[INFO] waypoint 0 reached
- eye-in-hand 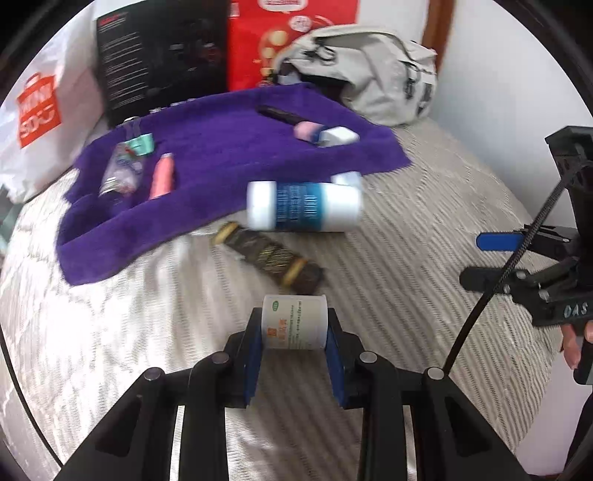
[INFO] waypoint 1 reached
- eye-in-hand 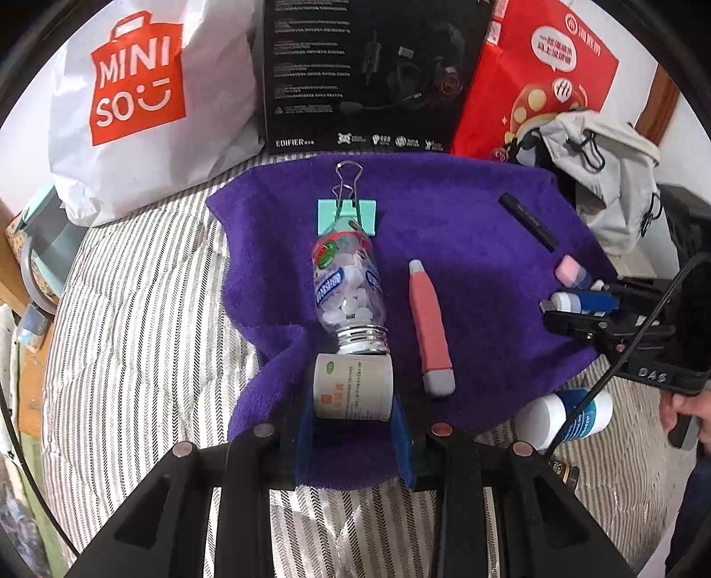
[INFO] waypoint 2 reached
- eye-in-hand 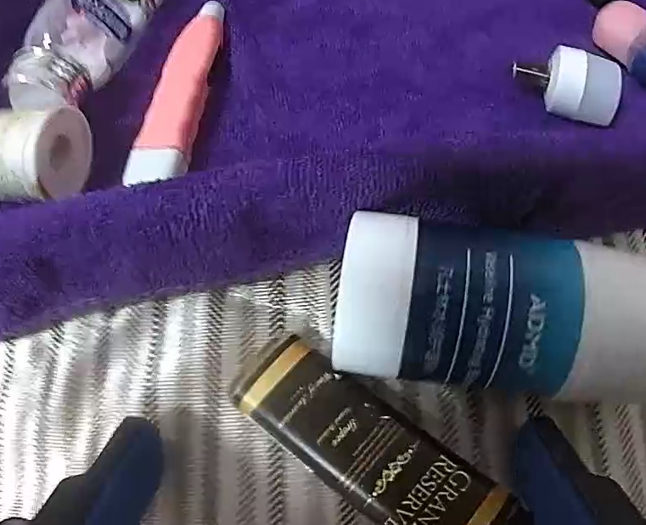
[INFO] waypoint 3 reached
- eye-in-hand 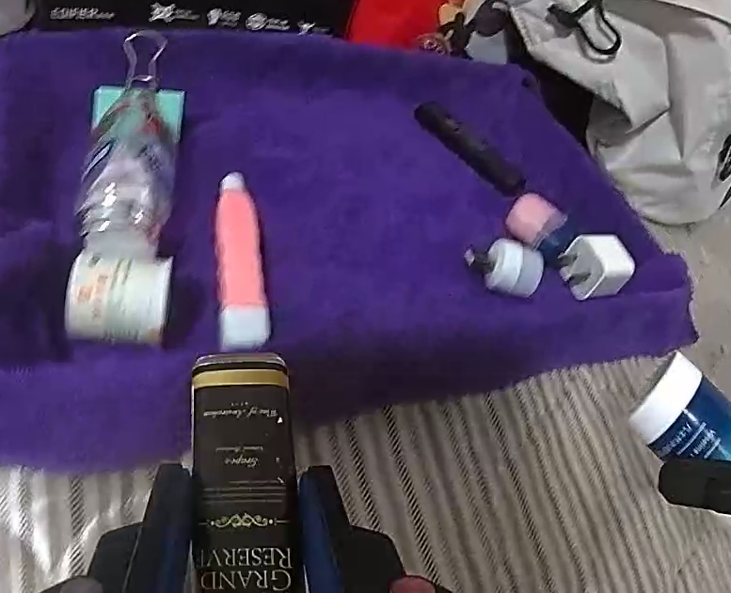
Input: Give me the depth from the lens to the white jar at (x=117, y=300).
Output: Approximately 165 millimetres.
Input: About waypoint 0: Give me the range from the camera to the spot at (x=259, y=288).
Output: Approximately 143 millimetres.
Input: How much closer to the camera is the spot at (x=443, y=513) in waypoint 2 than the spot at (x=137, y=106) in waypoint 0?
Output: 141 millimetres.
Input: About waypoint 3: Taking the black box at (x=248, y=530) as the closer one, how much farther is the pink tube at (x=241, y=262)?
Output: Approximately 104 millimetres.
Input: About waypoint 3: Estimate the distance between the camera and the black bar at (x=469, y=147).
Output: Approximately 336 millimetres.
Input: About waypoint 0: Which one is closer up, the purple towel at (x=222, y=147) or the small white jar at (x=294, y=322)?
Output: The small white jar.
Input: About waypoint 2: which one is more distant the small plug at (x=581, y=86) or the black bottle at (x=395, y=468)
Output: The small plug.
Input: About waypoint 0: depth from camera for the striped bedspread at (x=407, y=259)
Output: Approximately 165 millimetres.
